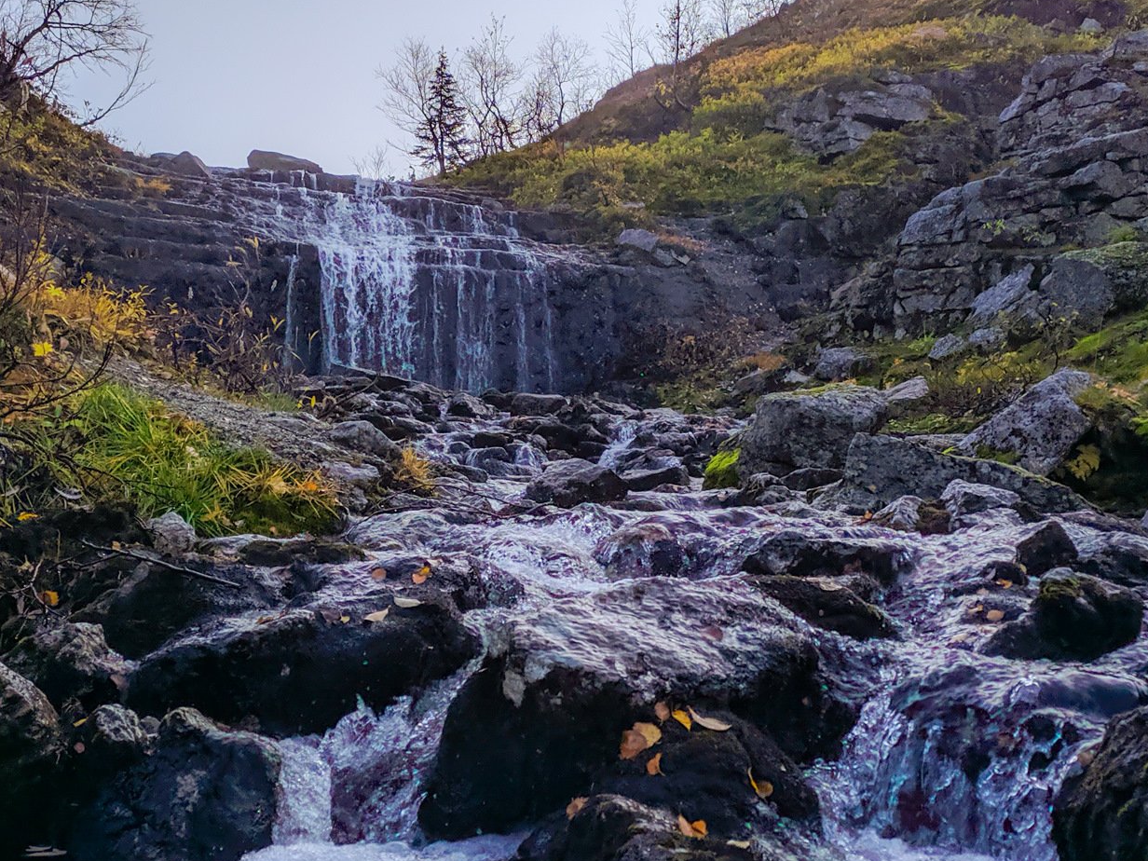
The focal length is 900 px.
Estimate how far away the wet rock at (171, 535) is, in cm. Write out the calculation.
Endpoints: (153, 547), (195, 531)
True span ≈ 26.7 cm
Span in pixels = √((195 - 153)² + (547 - 531)²) = 45 px
Distance = focal length × true span / span in pixels = 900 × 26.7 / 45 = 534.0 cm
